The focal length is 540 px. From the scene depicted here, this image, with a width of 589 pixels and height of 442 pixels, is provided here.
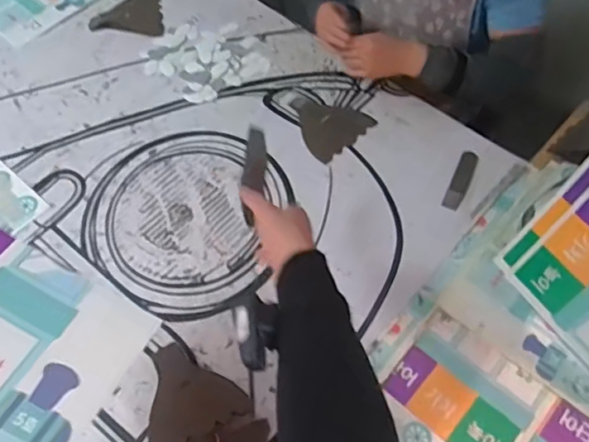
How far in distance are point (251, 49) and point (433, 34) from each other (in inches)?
15.62

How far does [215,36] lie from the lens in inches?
49.22

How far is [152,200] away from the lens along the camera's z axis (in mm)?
1019

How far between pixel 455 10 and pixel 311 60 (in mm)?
320

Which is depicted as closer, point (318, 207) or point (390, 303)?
point (390, 303)

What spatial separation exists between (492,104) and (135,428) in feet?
3.522

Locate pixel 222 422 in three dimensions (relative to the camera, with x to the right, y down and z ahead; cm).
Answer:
(-10.5, 29.1, 78.8)

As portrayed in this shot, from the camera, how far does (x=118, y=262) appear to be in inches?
37.14

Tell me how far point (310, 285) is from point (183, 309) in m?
0.419

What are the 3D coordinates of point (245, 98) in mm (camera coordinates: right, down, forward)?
(-105, -261, 1158)

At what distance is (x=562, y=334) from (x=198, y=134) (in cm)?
75.3

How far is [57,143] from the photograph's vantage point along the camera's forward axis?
1092mm

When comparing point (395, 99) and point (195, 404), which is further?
point (395, 99)

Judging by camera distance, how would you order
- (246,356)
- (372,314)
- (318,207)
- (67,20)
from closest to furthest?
(246,356) < (372,314) < (318,207) < (67,20)

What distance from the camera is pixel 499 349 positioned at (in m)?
0.875

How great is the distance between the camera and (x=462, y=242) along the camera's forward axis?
97.1cm

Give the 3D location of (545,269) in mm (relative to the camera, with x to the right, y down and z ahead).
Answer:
(409, 79, 888)

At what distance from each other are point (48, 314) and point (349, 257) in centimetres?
56.6

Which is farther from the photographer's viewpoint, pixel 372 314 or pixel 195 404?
pixel 372 314

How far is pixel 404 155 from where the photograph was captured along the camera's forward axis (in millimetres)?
1077

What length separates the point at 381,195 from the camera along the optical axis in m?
1.022

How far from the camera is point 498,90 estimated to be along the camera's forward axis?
131.4cm

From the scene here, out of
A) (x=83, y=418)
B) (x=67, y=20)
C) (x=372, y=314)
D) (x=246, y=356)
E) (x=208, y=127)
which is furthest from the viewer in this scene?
(x=67, y=20)
